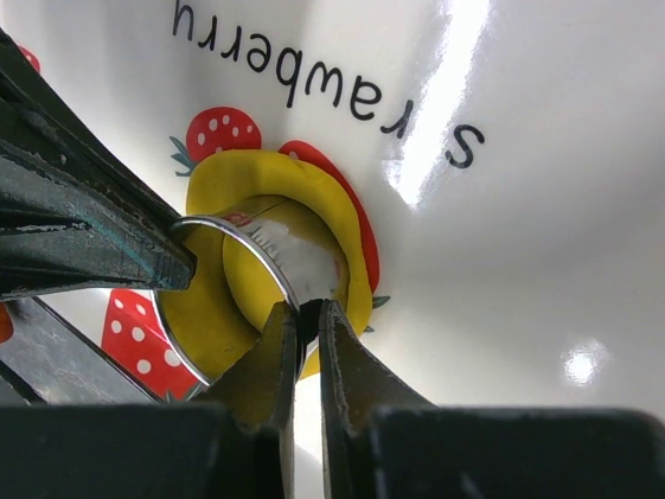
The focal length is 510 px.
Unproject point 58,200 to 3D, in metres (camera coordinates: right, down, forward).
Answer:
(-0.070, -0.012, 0.128)

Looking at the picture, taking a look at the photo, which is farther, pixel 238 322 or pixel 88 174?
pixel 238 322

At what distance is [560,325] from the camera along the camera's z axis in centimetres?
13.2

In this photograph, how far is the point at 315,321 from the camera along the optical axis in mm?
122

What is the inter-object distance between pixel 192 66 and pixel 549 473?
0.162 metres

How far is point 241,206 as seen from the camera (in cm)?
16.0

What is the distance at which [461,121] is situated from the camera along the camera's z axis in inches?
4.93

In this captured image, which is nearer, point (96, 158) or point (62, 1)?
point (96, 158)

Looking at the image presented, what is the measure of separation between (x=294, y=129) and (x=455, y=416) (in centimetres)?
12.9

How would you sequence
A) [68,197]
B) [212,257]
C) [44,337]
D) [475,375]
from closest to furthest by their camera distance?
[68,197] → [475,375] → [212,257] → [44,337]

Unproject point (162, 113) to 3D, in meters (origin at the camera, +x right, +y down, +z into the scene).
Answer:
(-0.060, -0.048, 0.179)

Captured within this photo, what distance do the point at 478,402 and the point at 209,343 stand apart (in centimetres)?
8.8

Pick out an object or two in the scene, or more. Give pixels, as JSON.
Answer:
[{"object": "ring cutter", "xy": [273, 256]}]

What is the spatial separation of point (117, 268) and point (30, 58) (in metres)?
0.120

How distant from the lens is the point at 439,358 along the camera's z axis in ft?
0.510

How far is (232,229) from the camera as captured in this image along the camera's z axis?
14.0cm

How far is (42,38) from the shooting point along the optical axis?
7.80 inches

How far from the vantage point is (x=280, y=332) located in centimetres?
11.2
